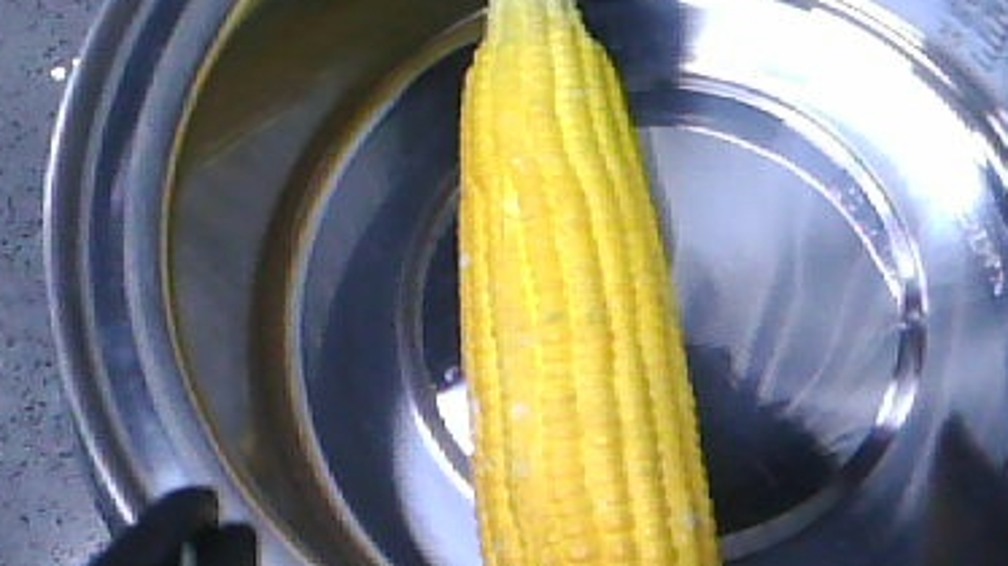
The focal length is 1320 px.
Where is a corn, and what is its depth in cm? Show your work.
Location: (591, 475)
Edge pixels: (464, 337), (674, 303)
Span in the image = √((674 - 464)² + (337 - 303)²) = 213 px
Physical span ≈ 4.7 cm
Distance from the camera = focal length × physical span / span in the image = 1320 × 4.7 / 213 = 29.1 cm
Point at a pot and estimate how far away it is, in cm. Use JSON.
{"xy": [955, 92], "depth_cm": 32.3}
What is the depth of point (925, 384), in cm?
32.4
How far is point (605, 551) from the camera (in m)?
0.260
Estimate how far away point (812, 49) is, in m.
0.345
